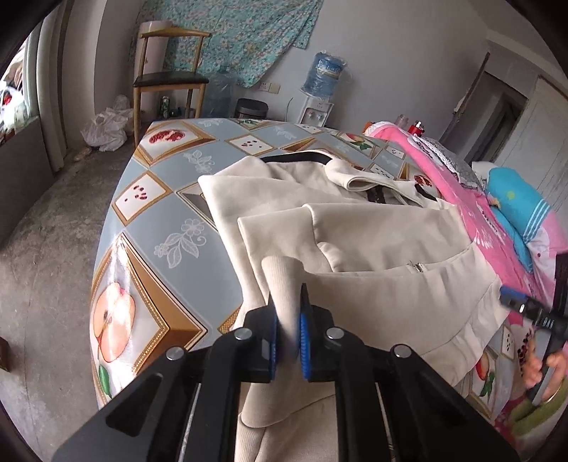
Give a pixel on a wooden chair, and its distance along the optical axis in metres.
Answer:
(170, 78), 0.775 metres

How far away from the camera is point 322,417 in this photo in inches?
4.24

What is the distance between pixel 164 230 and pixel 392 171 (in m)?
0.494

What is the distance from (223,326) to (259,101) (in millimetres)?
1708

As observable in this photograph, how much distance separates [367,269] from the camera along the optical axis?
20.7cm

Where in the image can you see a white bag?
(106,128)

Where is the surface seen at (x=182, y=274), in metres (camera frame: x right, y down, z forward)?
(-0.083, 0.029, 0.163)

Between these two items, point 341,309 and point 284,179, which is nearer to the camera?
point 341,309

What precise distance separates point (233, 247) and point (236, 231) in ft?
0.053

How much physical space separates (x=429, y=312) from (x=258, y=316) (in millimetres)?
183

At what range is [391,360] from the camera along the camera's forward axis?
63mm

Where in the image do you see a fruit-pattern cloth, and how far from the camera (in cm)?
[170, 220], 19.3 cm

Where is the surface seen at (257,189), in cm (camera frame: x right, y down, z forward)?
(-2.9, -5.4, 23.0)

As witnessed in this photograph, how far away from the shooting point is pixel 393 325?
0.157 meters

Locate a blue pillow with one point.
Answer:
[514, 206]

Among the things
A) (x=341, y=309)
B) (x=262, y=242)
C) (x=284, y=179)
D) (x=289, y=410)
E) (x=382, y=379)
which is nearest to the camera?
(x=382, y=379)

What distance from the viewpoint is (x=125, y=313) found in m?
0.130

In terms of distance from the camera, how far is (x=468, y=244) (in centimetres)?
30.7

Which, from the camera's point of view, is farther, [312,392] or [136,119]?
[136,119]

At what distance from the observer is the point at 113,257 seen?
0.159 metres

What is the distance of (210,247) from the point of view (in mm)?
188

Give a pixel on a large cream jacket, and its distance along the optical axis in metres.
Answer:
[373,227], 0.255 metres
